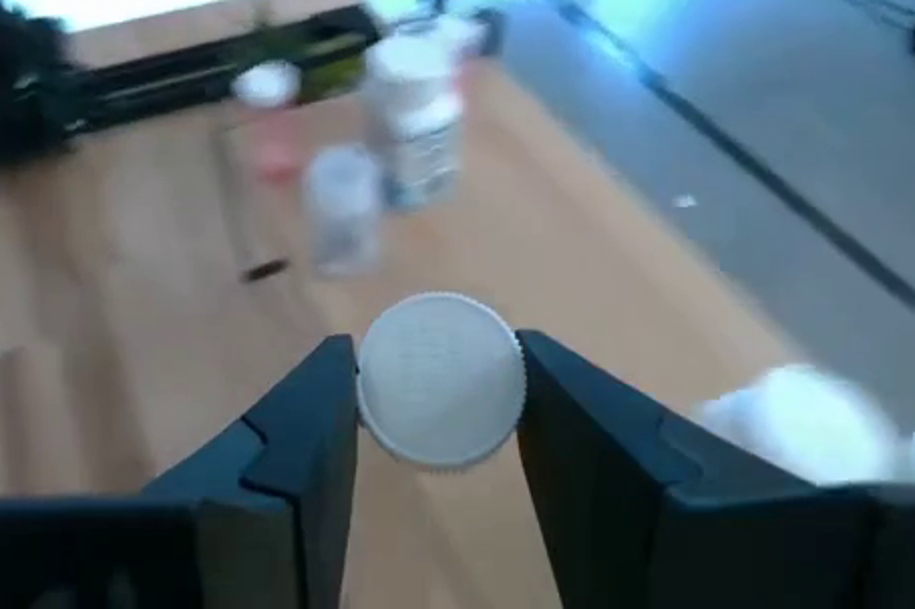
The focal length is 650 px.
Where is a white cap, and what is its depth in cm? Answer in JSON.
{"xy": [439, 358], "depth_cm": 10.0}
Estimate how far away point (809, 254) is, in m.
1.687
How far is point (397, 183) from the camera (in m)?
0.345
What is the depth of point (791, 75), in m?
2.215
